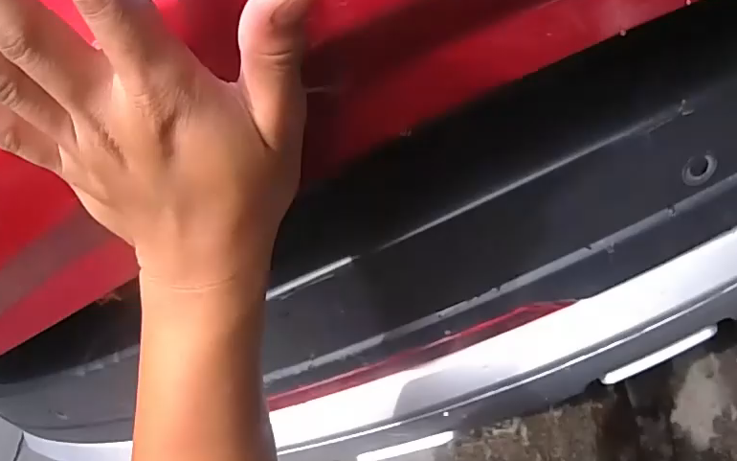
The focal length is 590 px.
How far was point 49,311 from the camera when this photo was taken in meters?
0.34

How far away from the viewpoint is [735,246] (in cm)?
38.0

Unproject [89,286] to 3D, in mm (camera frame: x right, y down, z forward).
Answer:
(-168, 29, 325)

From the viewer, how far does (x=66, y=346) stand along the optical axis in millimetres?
466

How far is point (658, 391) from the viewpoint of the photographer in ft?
2.74

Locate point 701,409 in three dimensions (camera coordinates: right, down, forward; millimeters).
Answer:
(510, 266, 772)

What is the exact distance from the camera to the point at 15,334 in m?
0.36

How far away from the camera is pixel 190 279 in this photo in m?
0.24

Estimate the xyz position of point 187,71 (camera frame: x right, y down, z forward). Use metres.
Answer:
(-0.061, -0.054, 0.187)

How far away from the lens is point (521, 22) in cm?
23.3

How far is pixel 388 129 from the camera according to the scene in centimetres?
25.8

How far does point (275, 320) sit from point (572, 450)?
645 millimetres

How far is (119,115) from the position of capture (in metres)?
0.19
